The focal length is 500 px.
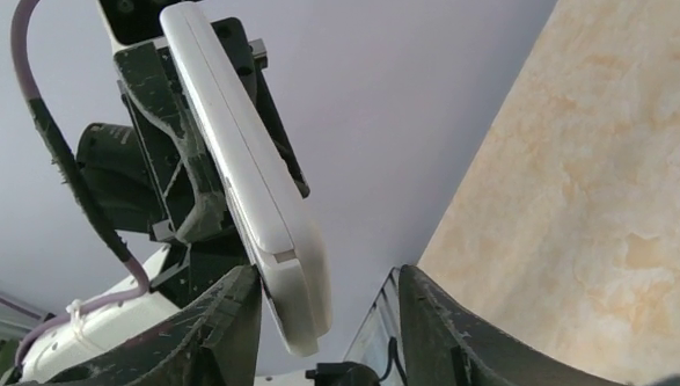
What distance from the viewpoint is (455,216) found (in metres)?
0.680

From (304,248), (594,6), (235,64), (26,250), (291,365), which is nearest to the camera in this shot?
(304,248)

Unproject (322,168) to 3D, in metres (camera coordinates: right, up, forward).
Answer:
(-0.025, 0.035, 0.735)

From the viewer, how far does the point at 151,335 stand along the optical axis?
0.091m

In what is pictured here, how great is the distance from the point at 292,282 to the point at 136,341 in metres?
0.044

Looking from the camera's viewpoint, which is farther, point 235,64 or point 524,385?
point 235,64

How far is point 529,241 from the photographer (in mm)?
512

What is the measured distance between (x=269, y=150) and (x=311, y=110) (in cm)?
57.3

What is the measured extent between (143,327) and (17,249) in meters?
0.458

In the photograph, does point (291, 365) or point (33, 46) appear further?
point (291, 365)

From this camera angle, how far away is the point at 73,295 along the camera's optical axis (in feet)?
2.482

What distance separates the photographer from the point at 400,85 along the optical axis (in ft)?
2.307

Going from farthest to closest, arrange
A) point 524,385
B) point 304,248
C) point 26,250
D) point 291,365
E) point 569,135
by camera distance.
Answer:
point 291,365, point 26,250, point 569,135, point 304,248, point 524,385

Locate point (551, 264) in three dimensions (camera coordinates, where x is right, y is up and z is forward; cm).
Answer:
(20.0, -6.8, 46.9)

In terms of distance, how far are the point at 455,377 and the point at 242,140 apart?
8.9cm

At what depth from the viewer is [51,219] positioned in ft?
2.326

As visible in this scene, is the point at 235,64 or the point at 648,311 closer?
the point at 235,64

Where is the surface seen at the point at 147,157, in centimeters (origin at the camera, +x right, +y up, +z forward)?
(-9.5, 1.8, 24.7)

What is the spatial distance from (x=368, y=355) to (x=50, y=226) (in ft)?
1.666

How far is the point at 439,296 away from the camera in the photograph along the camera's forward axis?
0.113 m

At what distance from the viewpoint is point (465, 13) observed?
0.678 meters

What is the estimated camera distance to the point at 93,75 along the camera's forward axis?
25.48 inches

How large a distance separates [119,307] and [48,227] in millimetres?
408
